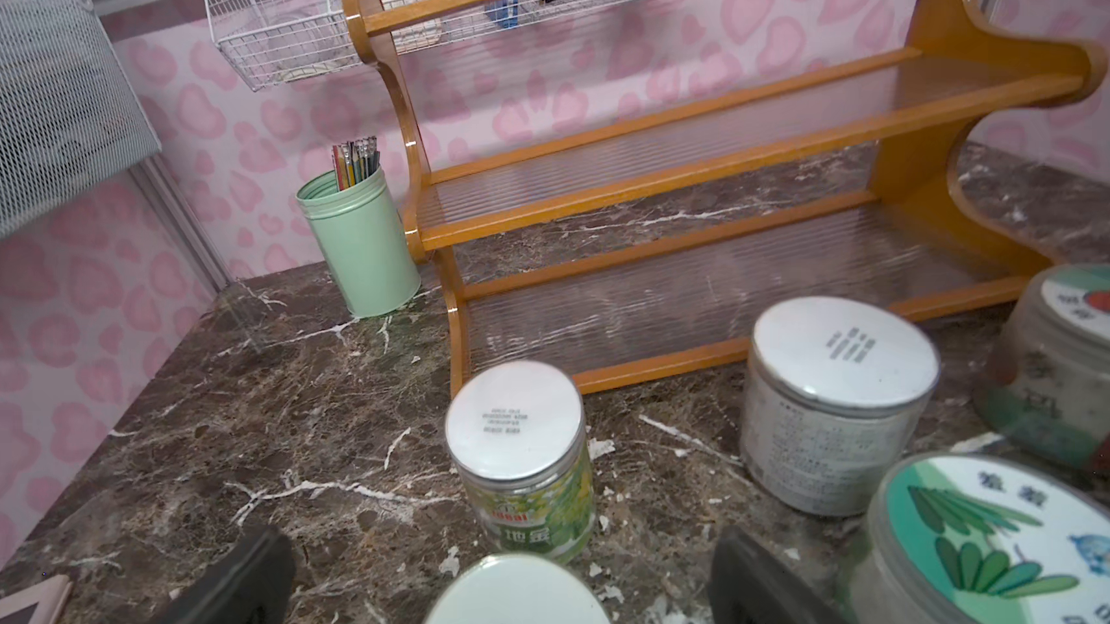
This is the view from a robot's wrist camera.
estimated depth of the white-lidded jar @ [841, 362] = 0.235 meters
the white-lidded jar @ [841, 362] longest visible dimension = 0.124 meters
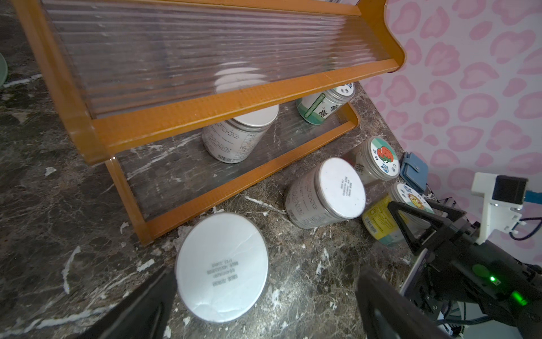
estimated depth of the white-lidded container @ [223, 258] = 0.170 meters
